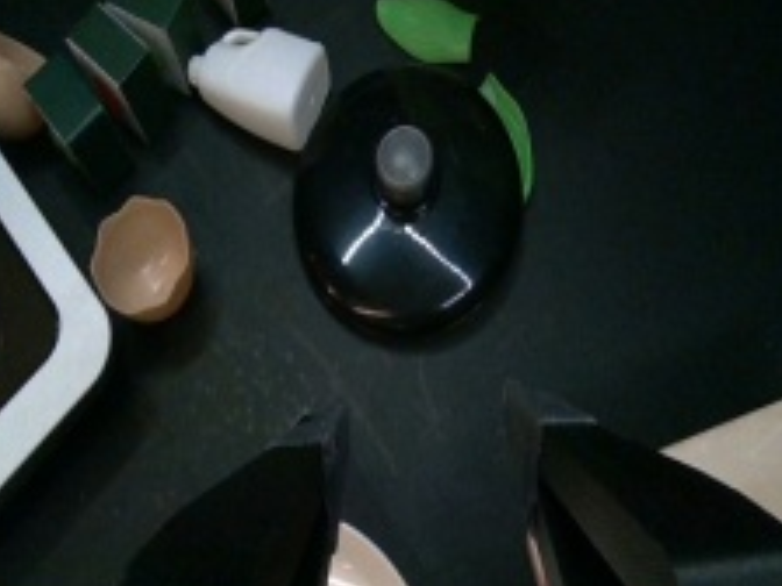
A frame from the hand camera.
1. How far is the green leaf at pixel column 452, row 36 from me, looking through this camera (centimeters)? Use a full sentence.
The camera sees the green leaf at pixel column 452, row 36 at a depth of 29.1cm.
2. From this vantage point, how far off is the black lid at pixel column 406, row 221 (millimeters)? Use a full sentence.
Measured from the camera, the black lid at pixel column 406, row 221 is 250mm away.
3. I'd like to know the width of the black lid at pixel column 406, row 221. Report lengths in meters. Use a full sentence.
The estimated width of the black lid at pixel column 406, row 221 is 0.098m.
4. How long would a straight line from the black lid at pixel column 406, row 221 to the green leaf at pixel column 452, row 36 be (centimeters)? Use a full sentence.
Between the black lid at pixel column 406, row 221 and the green leaf at pixel column 452, row 36, the distance is 9.4cm.
